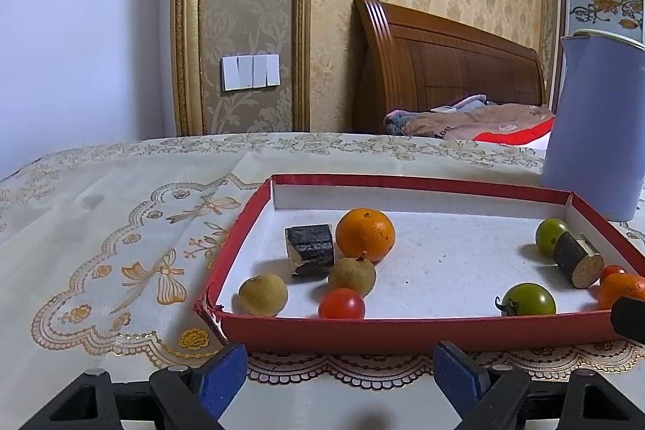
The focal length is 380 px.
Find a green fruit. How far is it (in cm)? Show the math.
Pixel: (263, 295)
Endpoints: (238, 294), (287, 294)
Apparent span = 287 − 238 = 49 px
Actual span ≈ 2.9 cm
Depth = focal length × actual span / apparent span = 380 × 2.9 / 49 = 22.5 cm
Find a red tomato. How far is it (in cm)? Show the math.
Pixel: (343, 302)
Endpoints: (320, 303), (364, 303)
Apparent span = 364 − 320 = 44 px
Actual span ≈ 2.4 cm
Depth = focal length × actual span / apparent span = 380 × 2.4 / 44 = 20.7 cm
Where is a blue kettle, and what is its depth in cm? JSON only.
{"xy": [599, 155], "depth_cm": 37.1}
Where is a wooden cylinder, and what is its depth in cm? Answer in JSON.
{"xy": [579, 260], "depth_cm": 24.5}
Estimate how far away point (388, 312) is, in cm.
23.7
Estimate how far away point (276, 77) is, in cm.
95.0
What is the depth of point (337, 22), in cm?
105.8
